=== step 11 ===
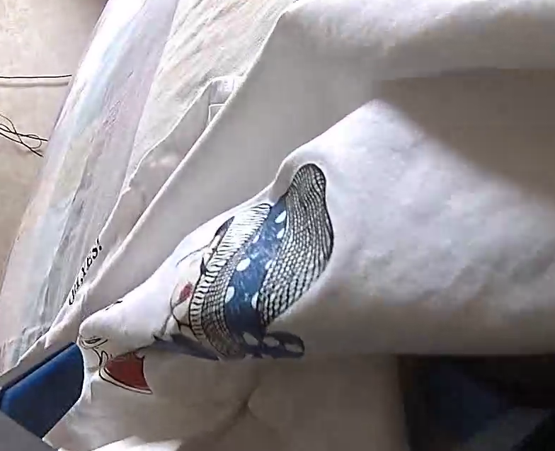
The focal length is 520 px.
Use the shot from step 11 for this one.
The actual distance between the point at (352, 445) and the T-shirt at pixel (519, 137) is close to 8.3 centimeters.
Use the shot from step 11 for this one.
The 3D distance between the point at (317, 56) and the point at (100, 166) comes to 50.7 centimeters.
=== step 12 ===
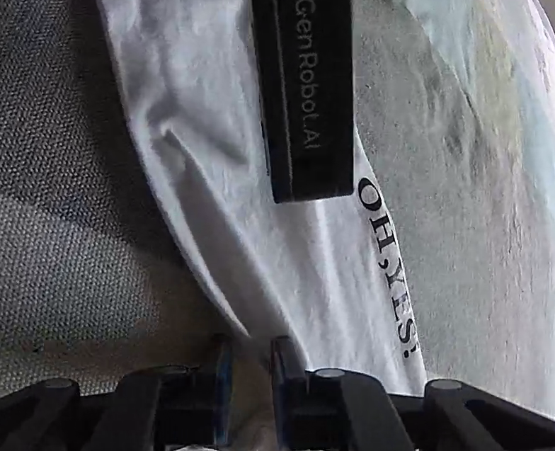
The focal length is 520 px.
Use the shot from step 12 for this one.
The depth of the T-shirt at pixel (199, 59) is 18.3 centimeters.
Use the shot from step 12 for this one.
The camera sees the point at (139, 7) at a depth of 16.6 centimeters.
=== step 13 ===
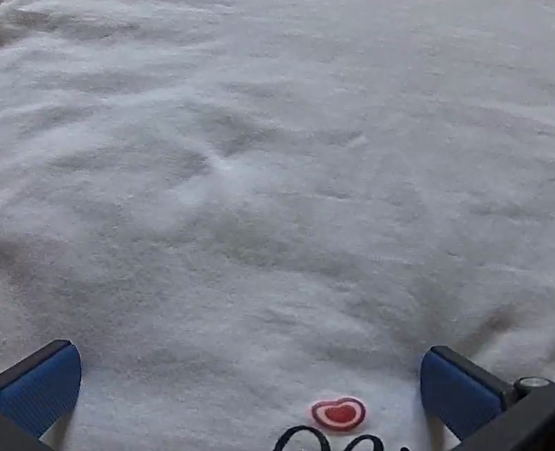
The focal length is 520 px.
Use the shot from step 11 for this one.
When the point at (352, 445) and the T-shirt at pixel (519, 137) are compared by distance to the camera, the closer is the T-shirt at pixel (519, 137).
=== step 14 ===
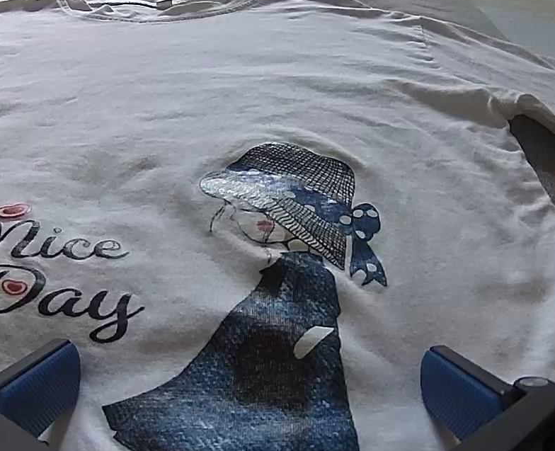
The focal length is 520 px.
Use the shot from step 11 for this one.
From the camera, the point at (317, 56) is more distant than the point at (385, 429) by 2.7 centimeters.
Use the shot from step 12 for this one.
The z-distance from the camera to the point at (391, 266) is 25.8 centimeters.
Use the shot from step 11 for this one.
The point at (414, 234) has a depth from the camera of 9.4 centimeters.
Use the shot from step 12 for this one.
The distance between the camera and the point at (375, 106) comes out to 28.2 centimeters.
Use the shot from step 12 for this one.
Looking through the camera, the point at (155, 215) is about 16.1 centimeters away.
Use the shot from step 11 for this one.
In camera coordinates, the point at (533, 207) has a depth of 8.5 centimeters.
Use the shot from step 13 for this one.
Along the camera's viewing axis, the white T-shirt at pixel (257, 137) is 19.6 centimeters out.
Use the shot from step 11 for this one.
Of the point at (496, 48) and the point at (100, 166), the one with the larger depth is the point at (100, 166).
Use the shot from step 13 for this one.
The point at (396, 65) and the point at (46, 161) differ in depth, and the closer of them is the point at (46, 161).
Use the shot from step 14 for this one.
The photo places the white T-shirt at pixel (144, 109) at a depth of 26.3 centimeters.
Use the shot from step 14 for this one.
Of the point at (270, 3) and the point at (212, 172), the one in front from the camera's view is the point at (212, 172).
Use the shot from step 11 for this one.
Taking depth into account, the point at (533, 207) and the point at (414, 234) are 2.2 centimeters apart.
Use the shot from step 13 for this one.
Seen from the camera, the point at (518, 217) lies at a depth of 17.9 centimeters.
